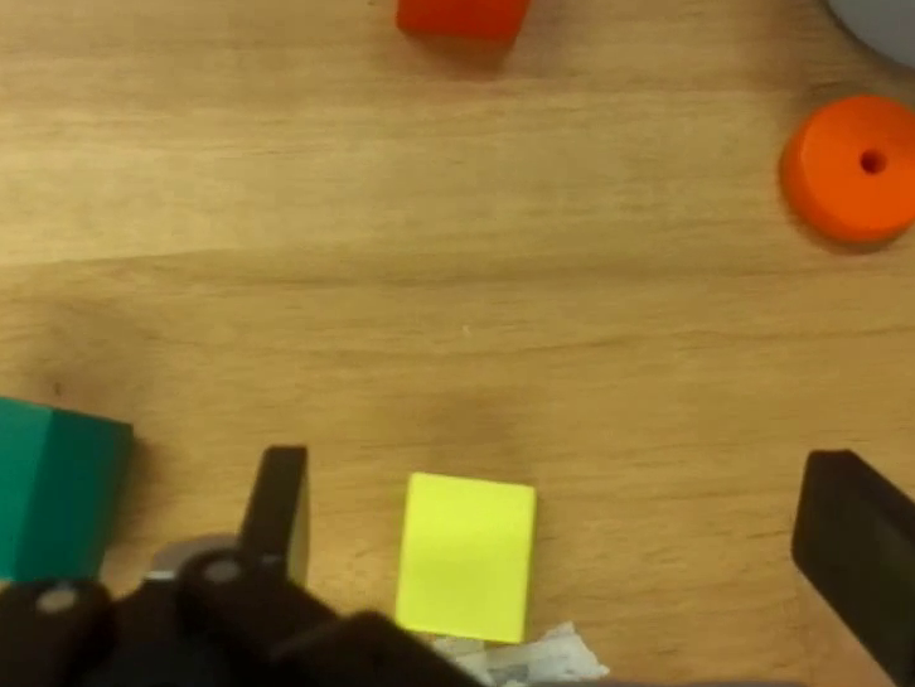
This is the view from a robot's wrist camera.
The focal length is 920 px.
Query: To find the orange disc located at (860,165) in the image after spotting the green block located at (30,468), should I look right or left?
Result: Right
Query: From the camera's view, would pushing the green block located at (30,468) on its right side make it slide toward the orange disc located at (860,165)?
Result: No
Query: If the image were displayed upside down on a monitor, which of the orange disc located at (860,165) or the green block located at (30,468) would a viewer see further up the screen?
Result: The green block
